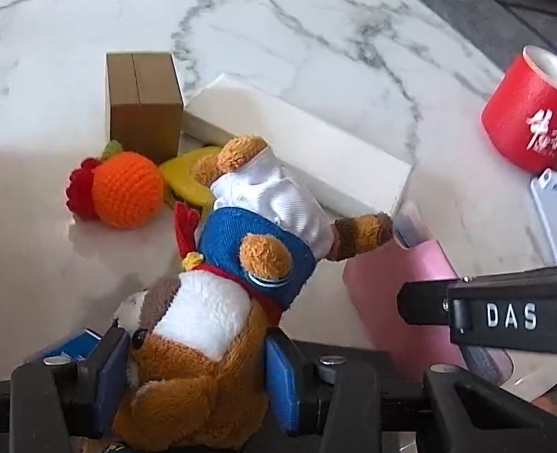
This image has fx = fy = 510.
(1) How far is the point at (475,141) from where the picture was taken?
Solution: 0.447 metres
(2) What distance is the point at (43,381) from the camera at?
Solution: 0.085 metres
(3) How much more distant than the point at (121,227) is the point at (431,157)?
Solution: 0.134 metres
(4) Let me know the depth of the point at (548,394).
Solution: 0.289 metres
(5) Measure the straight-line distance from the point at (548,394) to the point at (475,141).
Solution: 0.243 metres
